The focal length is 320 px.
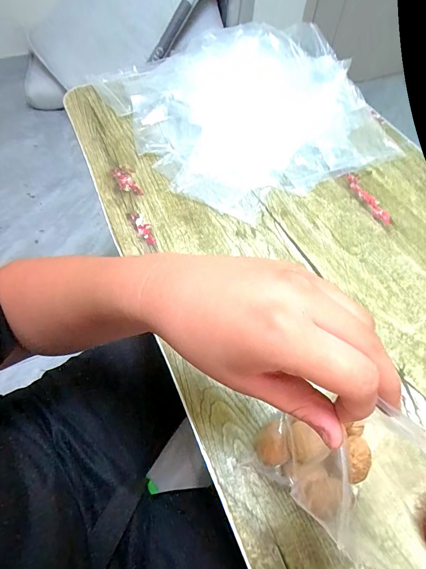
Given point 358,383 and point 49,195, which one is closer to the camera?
point 358,383

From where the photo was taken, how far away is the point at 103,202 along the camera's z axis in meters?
0.483

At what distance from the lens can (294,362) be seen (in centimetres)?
13.7

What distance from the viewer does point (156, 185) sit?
0.508 m

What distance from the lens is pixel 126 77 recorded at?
63.5 cm

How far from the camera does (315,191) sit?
51.0 centimetres

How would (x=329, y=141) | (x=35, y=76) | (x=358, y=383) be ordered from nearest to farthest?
(x=358, y=383), (x=329, y=141), (x=35, y=76)

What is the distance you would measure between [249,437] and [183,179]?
14.77 inches

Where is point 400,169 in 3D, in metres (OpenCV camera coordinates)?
(0.318, -0.193, 0.542)

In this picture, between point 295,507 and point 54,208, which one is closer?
point 295,507

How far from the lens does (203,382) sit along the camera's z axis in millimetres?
354

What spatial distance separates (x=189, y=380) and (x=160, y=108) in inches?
19.21

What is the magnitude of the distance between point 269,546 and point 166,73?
0.738m

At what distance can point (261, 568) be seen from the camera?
0.275 m

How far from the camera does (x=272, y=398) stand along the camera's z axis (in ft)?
0.550

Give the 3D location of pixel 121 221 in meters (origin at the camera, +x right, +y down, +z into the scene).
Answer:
(-0.134, -0.092, 0.470)

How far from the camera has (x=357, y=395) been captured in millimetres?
136

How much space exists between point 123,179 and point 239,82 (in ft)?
0.976

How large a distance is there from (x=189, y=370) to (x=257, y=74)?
1.844 ft

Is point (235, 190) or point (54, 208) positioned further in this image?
point (54, 208)

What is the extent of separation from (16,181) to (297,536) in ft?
5.581

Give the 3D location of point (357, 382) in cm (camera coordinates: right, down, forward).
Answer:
(6.1, 4.1, 13.4)

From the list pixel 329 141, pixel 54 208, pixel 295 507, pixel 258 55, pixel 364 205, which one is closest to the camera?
pixel 295 507
